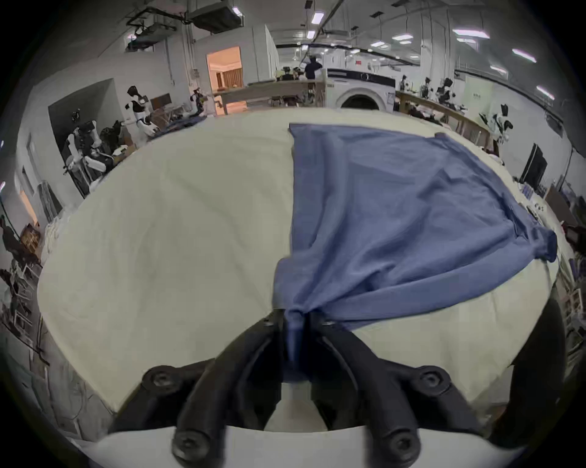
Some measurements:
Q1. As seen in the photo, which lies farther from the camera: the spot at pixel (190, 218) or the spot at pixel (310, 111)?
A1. the spot at pixel (310, 111)

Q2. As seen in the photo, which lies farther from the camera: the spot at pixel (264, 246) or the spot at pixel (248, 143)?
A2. the spot at pixel (248, 143)

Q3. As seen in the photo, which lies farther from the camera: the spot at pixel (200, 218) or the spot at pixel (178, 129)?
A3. the spot at pixel (178, 129)

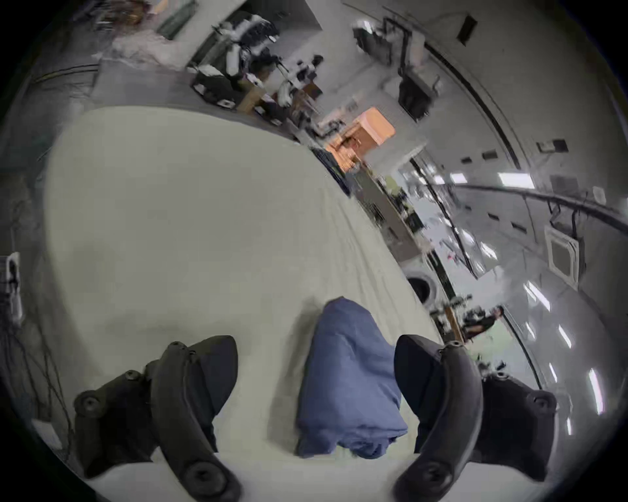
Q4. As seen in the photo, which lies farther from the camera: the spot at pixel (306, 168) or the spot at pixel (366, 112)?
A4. the spot at pixel (366, 112)

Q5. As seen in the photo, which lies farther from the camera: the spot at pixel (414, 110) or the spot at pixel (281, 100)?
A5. the spot at pixel (414, 110)

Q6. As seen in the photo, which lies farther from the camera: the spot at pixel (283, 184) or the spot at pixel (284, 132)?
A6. the spot at pixel (284, 132)

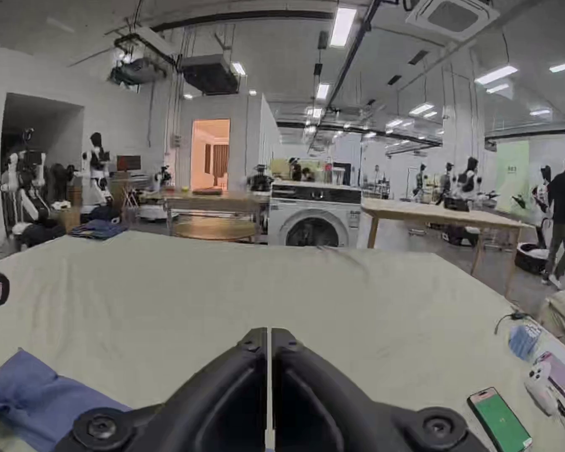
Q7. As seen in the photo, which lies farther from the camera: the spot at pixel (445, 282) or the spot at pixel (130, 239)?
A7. the spot at pixel (130, 239)

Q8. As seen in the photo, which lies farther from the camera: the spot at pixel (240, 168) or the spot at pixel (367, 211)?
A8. the spot at pixel (240, 168)

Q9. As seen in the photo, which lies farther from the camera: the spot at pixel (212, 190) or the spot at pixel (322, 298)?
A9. the spot at pixel (212, 190)

